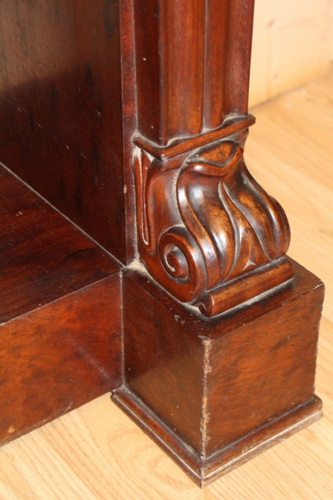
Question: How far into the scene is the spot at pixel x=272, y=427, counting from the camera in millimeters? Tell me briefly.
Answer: Estimated at 888 millimetres.

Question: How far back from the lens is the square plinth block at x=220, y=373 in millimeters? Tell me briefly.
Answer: The camera is 829 millimetres from the square plinth block at x=220, y=373.

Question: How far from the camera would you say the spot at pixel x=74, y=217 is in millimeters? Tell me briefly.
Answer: Close to 905 millimetres.

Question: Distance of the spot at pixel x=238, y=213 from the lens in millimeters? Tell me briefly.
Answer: Around 825 millimetres.

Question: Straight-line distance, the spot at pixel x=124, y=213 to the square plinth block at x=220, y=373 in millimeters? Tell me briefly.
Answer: I'd say 118 millimetres.

